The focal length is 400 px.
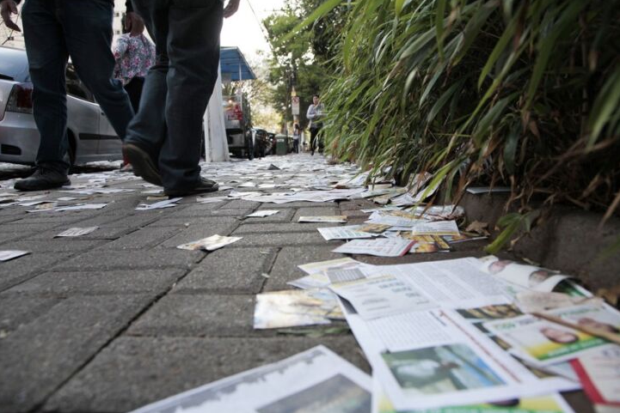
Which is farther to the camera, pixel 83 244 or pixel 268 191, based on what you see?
pixel 268 191

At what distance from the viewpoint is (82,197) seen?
2.69 meters

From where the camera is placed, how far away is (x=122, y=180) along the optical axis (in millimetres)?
3908

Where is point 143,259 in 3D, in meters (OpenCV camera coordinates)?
(-0.51, 0.16, 1.24)

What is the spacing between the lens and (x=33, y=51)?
269 centimetres

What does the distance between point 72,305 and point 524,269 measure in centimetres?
103

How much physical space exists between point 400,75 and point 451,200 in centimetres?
56

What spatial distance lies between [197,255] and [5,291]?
485mm

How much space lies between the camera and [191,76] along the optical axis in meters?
2.18

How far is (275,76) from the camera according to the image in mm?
23397

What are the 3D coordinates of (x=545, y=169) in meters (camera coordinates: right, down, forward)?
(0.61, -0.10, 1.03)

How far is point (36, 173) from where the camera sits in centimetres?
305

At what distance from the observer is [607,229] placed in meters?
0.80

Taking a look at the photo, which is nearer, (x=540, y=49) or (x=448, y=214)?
(x=540, y=49)

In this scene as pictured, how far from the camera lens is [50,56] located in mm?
2718

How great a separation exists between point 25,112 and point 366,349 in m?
4.26

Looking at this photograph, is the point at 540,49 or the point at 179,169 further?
the point at 179,169

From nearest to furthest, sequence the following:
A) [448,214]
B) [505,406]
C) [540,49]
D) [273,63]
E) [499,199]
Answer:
1. [505,406]
2. [540,49]
3. [499,199]
4. [448,214]
5. [273,63]

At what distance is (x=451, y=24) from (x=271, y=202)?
5.19ft

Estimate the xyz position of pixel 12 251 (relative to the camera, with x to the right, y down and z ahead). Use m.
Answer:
(-1.03, 0.15, 1.39)

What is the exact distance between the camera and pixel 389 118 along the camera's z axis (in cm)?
197

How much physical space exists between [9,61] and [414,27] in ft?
14.2

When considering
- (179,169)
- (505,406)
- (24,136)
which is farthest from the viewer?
(24,136)
